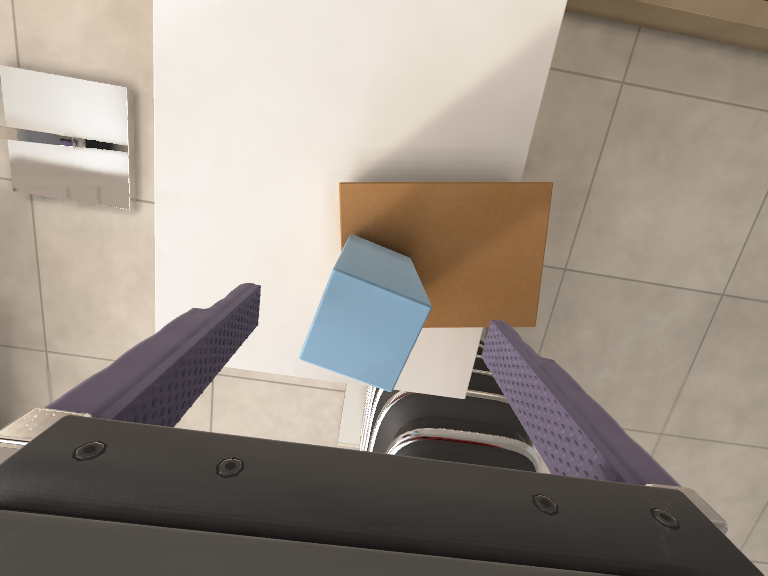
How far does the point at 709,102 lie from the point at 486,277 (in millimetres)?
1308

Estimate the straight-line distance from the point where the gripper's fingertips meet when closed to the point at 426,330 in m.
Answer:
0.350

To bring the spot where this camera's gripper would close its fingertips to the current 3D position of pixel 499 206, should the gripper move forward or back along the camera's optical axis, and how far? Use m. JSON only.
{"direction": "forward", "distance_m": 0.173}

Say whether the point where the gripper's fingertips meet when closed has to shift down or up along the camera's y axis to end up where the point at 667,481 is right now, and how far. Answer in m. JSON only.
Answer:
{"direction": "down", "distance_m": 0.032}

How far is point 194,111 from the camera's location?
0.459m

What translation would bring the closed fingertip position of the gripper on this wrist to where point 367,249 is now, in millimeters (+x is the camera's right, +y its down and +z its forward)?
(-10, -55, 130)

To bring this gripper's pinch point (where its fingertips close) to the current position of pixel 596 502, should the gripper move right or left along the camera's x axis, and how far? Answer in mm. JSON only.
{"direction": "right", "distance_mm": 47}

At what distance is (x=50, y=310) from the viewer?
129.8 centimetres

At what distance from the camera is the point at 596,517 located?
68mm

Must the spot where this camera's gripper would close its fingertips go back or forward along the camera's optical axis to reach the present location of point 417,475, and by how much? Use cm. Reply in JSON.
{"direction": "back", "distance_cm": 13.7}

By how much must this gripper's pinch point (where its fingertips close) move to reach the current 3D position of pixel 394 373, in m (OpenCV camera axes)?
(0.012, 0.040, 0.046)

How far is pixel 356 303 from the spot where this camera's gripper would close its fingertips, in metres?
0.035

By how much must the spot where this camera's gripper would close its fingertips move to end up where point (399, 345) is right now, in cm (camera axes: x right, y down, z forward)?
(1.5, 2.0, 4.0)

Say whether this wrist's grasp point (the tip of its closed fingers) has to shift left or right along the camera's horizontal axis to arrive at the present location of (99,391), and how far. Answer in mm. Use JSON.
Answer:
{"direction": "left", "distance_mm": 68}

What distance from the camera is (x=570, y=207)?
4.043 feet

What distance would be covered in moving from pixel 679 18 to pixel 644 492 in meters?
1.442

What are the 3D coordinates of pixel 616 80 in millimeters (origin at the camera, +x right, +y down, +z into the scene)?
(715, -639, 1127)

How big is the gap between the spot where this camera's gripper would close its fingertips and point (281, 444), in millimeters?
136

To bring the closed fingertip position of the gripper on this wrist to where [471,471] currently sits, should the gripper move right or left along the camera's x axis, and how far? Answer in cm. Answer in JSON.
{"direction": "right", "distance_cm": 2.3}

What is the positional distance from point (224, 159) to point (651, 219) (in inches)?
53.60
